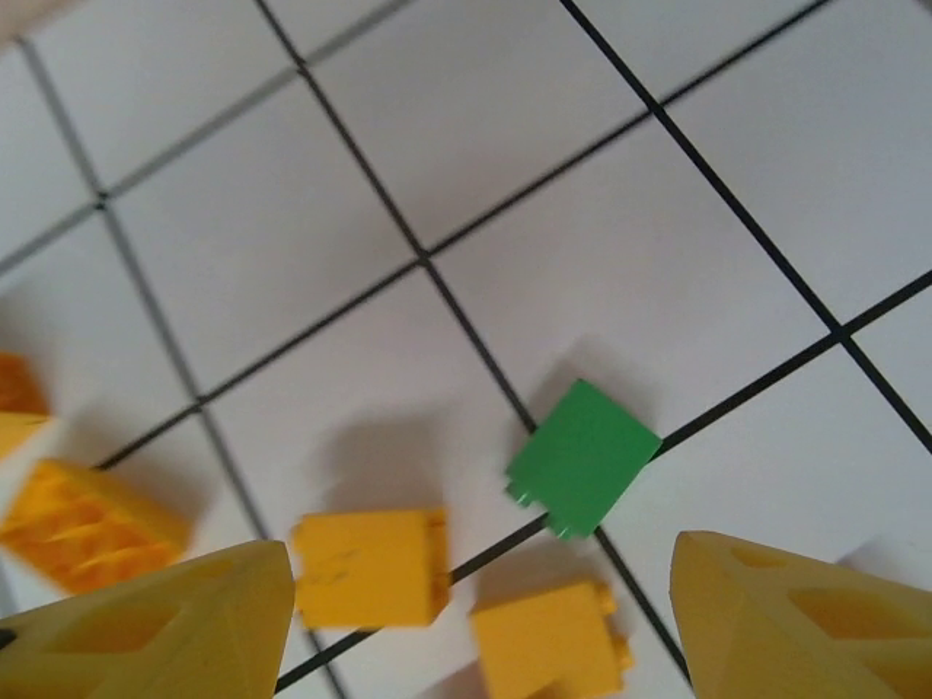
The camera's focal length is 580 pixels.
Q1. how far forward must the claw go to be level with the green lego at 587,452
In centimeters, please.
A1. 7.5 cm

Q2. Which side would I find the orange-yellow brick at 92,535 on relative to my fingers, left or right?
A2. left

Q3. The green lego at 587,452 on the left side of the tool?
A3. no

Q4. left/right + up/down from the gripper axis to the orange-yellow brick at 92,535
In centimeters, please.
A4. left by 12.5 cm; down by 6.4 cm

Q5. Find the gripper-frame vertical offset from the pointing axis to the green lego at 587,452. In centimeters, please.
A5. down by 3.1 cm

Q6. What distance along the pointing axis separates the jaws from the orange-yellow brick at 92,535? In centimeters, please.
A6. 7.3 cm

